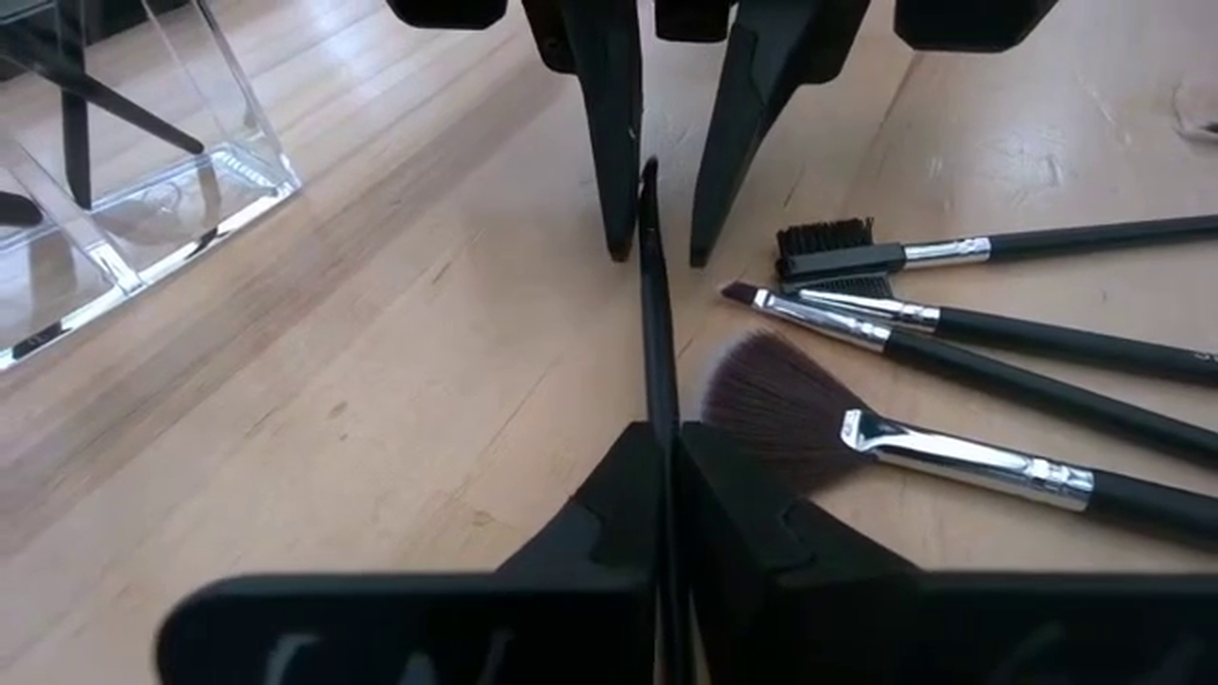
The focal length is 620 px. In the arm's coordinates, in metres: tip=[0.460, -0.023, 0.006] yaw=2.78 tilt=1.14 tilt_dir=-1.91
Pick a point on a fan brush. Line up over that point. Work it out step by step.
Fan brush: at (895, 436)
Spot straight below the gripper: (670, 478)
Offset right in the picture ≈ 0.043 m
Offset up in the picture ≈ 0.006 m
Picture right, in the arm's axes = (cos(yaw), sin(yaw)) = (cos(2.78), sin(2.78)) = (-0.935, 0.354)
Picture up, in the arm's axes = (-sin(yaw), cos(yaw)) = (-0.354, -0.935)
Move = offset right · picture right + offset up · picture up = 0.043 · (-0.935, 0.354) + 0.006 · (-0.354, -0.935) = (-0.042, 0.010) m
Goal = tip + move = (0.460, -0.023) + (-0.042, 0.010) = (0.418, -0.013) m
Distance to move = √((-0.042)² + 0.010²) = 0.043 m
Already lined up (within 0.02 m)? 0.043 ≥ 0.02, so no
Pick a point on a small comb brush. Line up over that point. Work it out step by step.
Small comb brush: at (952, 248)
Spot straight below the gripper: (670, 478)
Offset right in the picture ≈ 0.071 m
Offset up in the picture ≈ 0.058 m
Picture right, in the arm's axes = (cos(yaw), sin(yaw)) = (cos(2.78), sin(2.78)) = (-0.935, 0.354)
Picture up, in the arm's axes = (-sin(yaw), cos(yaw)) = (-0.354, -0.935)
Move = offset right · picture right + offset up · picture up = 0.071 · (-0.935, 0.354) + 0.058 · (-0.354, -0.935) = (-0.087, -0.029) m
Goal = tip + move = (0.460, -0.023) + (-0.087, -0.029) = (0.373, -0.052) m
Distance to move = √((-0.087)² + (-0.029)²) = 0.092 m
Already lined up (within 0.02 m)? 0.092 ≥ 0.02, so no
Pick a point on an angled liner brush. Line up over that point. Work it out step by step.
Angled liner brush: at (952, 328)
Spot straight below the gripper: (670, 478)
Offset right in the picture ≈ 0.064 m
Offset up in the picture ≈ 0.034 m
Picture right, in the arm's axes = (cos(yaw), sin(yaw)) = (cos(2.78), sin(2.78)) = (-0.935, 0.354)
Picture up, in the arm's axes = (-sin(yaw), cos(yaw)) = (-0.354, -0.935)
Move = offset right · picture right + offset up · picture up = 0.064 · (-0.935, 0.354) + 0.034 · (-0.354, -0.935) = (-0.072, -0.009) m
Goal = tip + move = (0.460, -0.023) + (-0.072, -0.009) = (0.388, -0.032) m
Distance to move = √((-0.072)² + (-0.009)²) = 0.073 m
Already lined up (within 0.02 m)? 0.073 ≥ 0.02, so no
